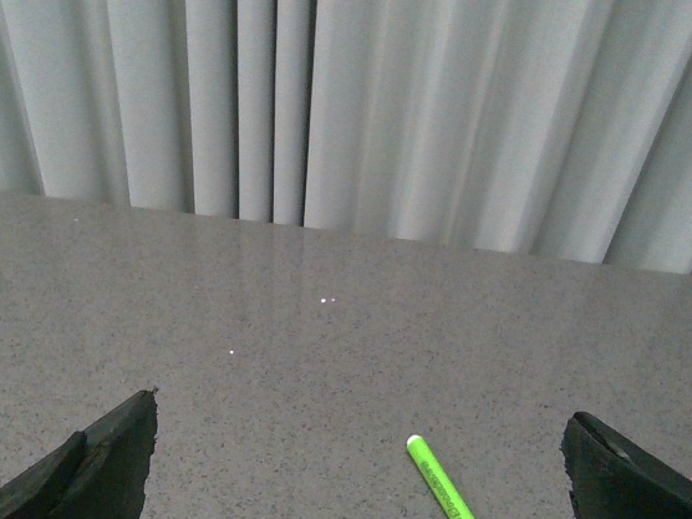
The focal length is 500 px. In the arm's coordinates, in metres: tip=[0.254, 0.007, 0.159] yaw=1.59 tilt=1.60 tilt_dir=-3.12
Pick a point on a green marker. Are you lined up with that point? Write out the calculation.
Green marker: pixel (457, 513)
Spot straight below the gripper: below the image
Gap right in the image ~ 0.095 m
Gap up in the image ~ 0.146 m
Image right, in the arm's axes = (cos(yaw), sin(yaw)) = (cos(1.59), sin(1.59)) = (-0.019, 1.000)
Image up, in the arm's axes = (-sin(yaw), cos(yaw)) = (-1.000, -0.019)
Move = gap right * image right + gap up * image up = 0.095 * (-0.019, 1.000) + 0.146 * (-1.000, -0.019) = (-0.148, 0.092) m
New position = tip + move = (0.254, 0.007) + (-0.148, 0.092) = (0.106, 0.099) m
Length of the move = sqrt((-0.148)**2 + 0.092**2) = 0.174 m
Lined up (within 0.02 m)? 0.174 >= 0.02, so no
